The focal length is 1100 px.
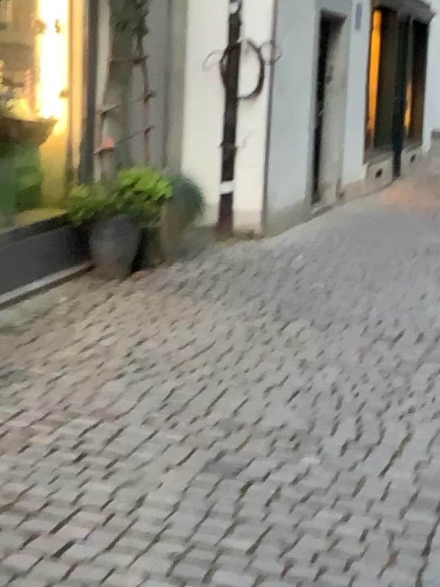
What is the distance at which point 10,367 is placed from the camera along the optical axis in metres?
4.54

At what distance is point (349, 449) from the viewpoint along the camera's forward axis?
3.78 m

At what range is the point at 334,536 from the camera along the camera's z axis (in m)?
3.12

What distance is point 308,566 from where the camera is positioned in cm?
293

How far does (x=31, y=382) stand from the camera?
4355 millimetres

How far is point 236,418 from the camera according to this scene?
4.03 meters
